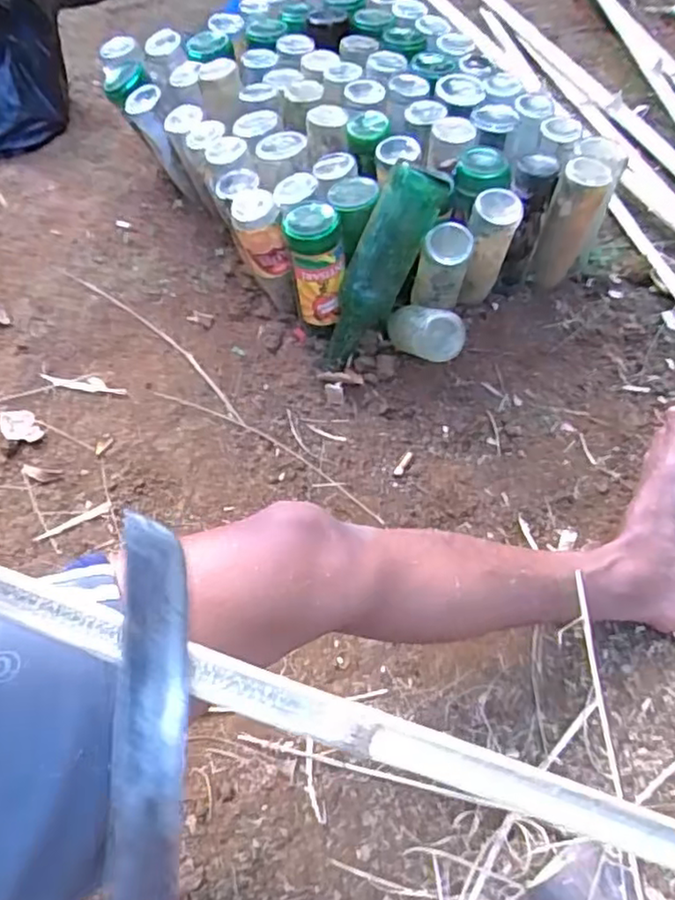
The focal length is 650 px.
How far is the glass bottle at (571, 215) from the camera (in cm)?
87.8
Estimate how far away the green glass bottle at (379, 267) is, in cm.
82.4
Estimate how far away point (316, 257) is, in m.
0.799
